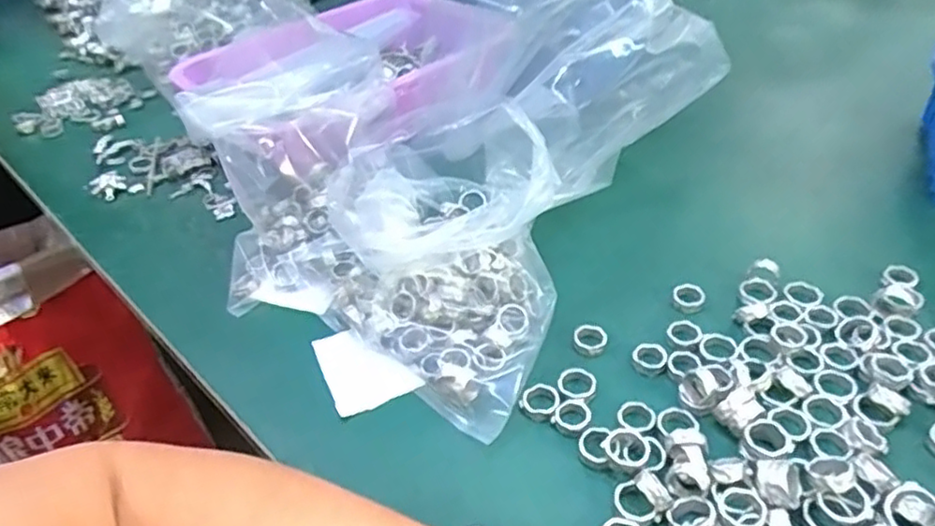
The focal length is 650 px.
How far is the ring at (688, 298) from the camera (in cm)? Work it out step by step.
Edges: (672, 297), (706, 297)
Physical span ≈ 2.3 cm
Span in pixels = 706 - 672 = 34 px
Distance from the camera = focal length · physical span / span in pixels = 650 · 2.3 / 34 = 44.0 cm
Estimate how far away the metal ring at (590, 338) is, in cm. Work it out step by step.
Edges: (572, 340), (608, 340)
Physical span ≈ 2.3 cm
Span in pixels = 608 - 572 = 36 px
Distance from the camera = focal length · physical span / span in pixels = 650 · 2.3 / 36 = 41.5 cm
